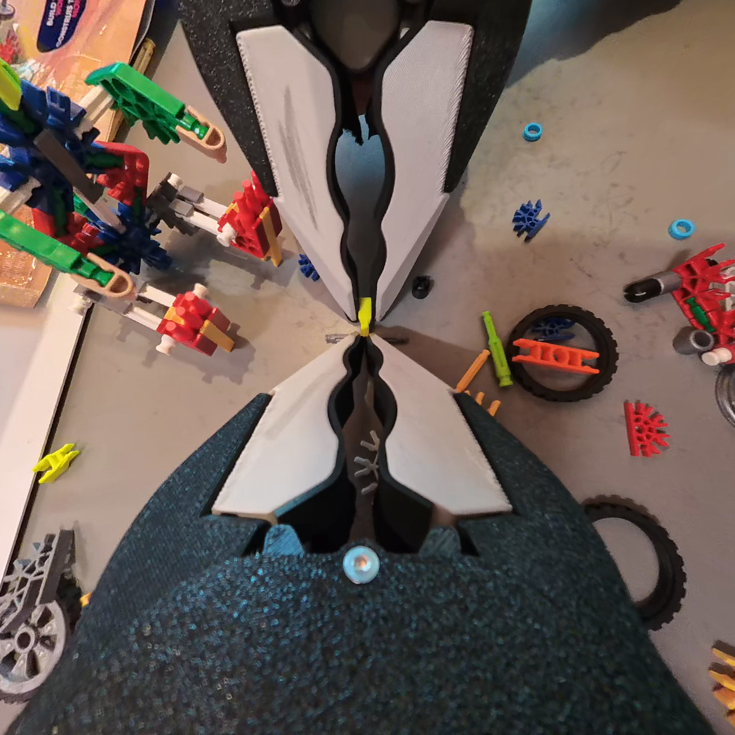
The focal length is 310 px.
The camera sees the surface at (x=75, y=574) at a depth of 5.7 inches.
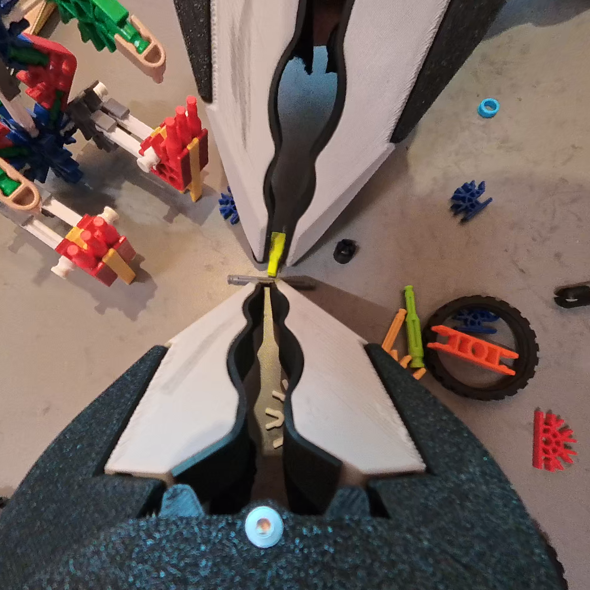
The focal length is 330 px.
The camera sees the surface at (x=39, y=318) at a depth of 5.7 inches.
